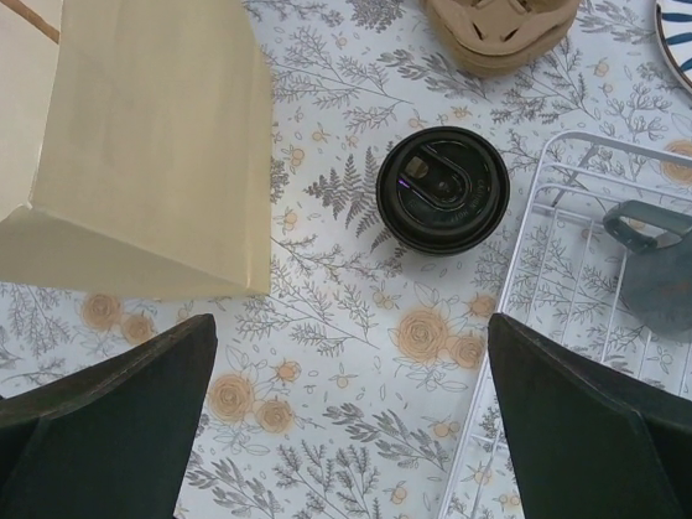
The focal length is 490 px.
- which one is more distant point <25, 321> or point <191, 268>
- point <25, 321>
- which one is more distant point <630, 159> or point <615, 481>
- point <630, 159>
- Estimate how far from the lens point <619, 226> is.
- approx. 35.3 centimetres
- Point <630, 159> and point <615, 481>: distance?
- approx. 40.7 centimetres
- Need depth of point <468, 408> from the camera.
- approx. 39.2 centimetres
